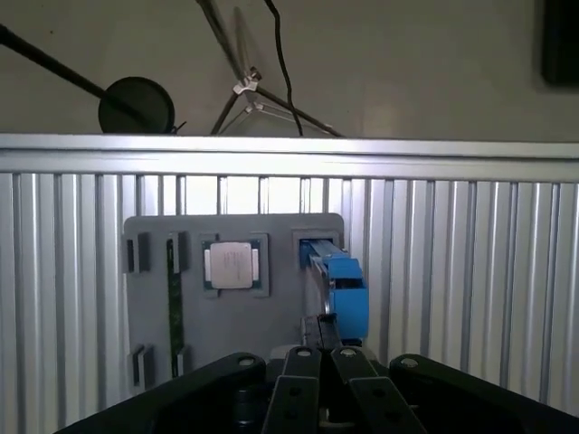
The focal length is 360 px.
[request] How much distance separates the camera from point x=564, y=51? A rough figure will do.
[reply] 1088 millimeters.
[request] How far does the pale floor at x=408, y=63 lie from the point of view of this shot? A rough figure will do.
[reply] 1147 millimeters.
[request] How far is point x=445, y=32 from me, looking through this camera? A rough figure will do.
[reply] 1145 millimeters.
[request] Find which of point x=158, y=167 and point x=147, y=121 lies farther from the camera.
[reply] Point x=147, y=121.
